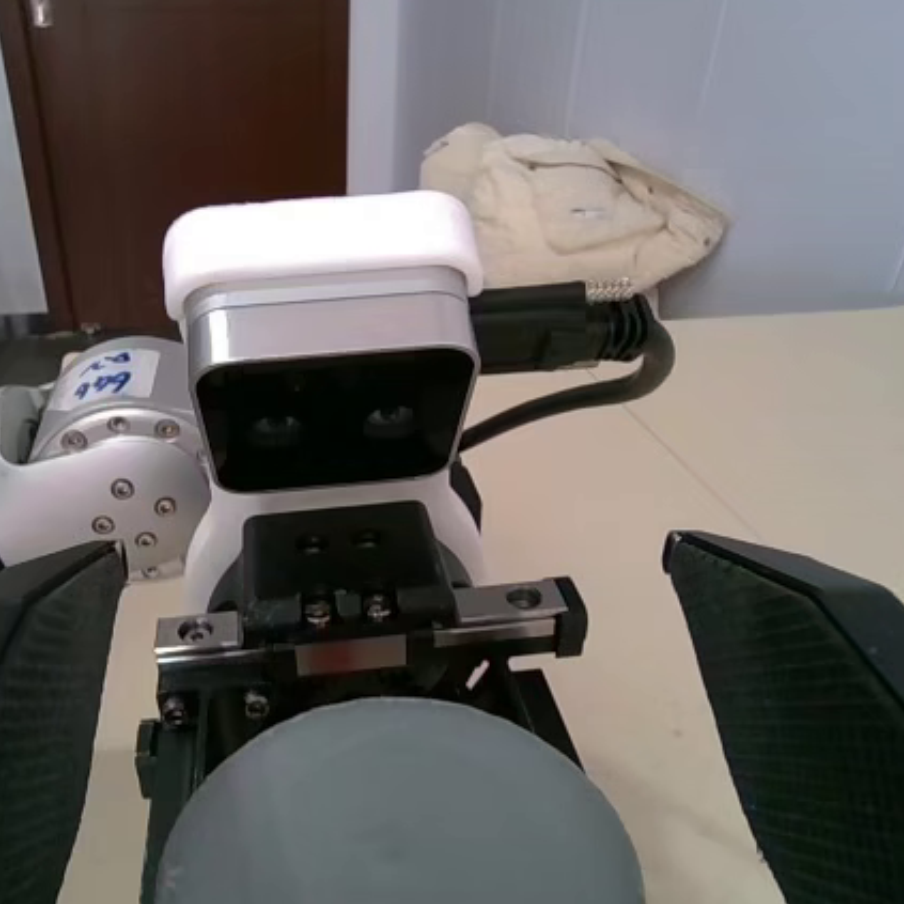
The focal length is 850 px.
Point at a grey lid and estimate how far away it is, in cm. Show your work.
Pixel: (385, 851)
Endpoints: (165, 852), (633, 852)
Apparent span = 633 − 165 = 468 px
True span ≈ 5.0 cm
Depth = focal length × true span ÷ apparent span = 850 × 5.0 ÷ 468 = 9.1 cm
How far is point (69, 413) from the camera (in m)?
0.215
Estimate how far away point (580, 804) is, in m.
0.093
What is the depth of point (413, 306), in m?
0.120
